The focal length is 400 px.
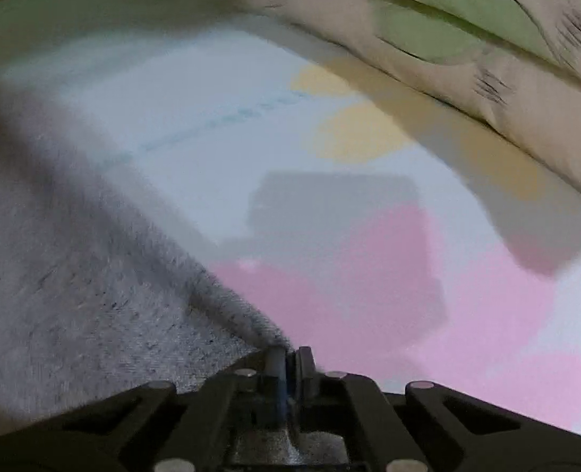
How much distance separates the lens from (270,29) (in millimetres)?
371

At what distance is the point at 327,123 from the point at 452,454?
0.229 m

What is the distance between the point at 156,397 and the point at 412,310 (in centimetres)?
12.2

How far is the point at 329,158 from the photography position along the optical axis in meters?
0.233

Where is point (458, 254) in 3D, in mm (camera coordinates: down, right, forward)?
(8, 87, 196)

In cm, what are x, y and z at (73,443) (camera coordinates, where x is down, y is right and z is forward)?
(3.5, -3.8, 5.5)

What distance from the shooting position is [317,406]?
0.310ft

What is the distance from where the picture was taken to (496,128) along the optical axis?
0.280 meters

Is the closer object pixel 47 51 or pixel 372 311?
pixel 372 311

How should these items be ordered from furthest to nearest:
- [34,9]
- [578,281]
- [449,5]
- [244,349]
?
1. [34,9]
2. [449,5]
3. [578,281]
4. [244,349]

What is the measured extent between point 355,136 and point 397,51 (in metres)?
0.126

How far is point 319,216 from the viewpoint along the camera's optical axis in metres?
0.200

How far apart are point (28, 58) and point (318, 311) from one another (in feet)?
1.200

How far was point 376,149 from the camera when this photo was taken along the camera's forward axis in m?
0.246

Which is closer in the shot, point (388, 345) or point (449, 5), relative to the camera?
point (388, 345)

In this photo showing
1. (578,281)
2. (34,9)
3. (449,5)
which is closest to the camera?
(578,281)

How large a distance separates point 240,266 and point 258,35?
11.04 inches

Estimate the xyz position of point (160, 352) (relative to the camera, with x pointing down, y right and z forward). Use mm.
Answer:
(41, -47, 133)

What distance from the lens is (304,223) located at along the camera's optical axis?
0.641ft

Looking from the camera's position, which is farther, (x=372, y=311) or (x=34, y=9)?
(x=34, y=9)

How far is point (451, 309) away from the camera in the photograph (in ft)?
0.563

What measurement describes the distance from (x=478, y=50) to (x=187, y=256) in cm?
26.3

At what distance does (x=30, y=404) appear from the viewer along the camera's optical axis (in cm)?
11.4
